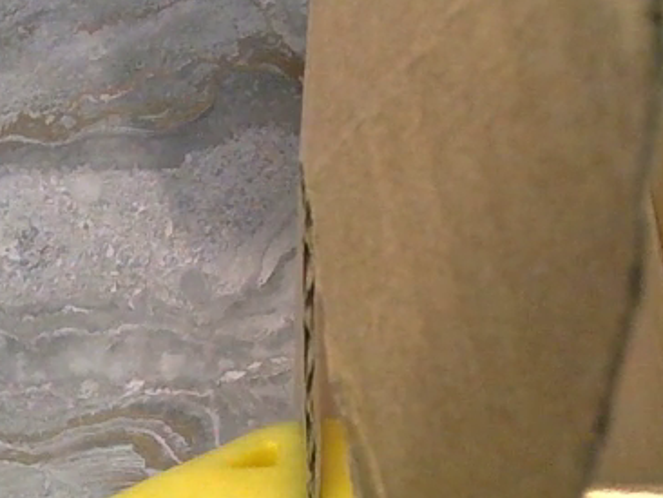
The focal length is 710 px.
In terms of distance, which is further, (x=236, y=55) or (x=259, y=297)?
(x=236, y=55)

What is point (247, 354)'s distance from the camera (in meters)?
0.25

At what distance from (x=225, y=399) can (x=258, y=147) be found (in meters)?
0.10

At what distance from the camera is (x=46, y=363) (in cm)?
24.0

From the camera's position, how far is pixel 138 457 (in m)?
0.24

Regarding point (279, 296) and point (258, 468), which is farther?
point (279, 296)

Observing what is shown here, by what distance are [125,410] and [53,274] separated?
2.15 inches

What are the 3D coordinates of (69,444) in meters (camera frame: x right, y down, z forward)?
(-0.086, 0.064, 0.234)

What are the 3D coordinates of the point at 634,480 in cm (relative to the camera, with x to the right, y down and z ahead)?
(9.3, 7.1, 22.7)

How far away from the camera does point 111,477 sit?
0.23 m

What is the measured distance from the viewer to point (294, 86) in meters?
0.29

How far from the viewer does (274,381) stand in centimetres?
25.3

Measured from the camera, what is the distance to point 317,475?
75 mm

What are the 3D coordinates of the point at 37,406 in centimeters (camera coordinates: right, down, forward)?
(-9.8, 5.2, 23.6)

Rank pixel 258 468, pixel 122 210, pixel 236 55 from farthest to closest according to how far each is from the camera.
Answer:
pixel 236 55 → pixel 122 210 → pixel 258 468

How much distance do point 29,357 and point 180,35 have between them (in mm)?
140

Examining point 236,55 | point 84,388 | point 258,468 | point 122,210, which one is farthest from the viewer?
point 236,55

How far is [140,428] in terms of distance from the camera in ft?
0.79

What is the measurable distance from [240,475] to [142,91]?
0.23 m

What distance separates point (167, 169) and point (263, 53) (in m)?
0.07

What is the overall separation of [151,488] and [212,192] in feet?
0.67

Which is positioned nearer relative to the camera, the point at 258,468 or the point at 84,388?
the point at 258,468

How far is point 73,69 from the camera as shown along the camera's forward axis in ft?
0.90
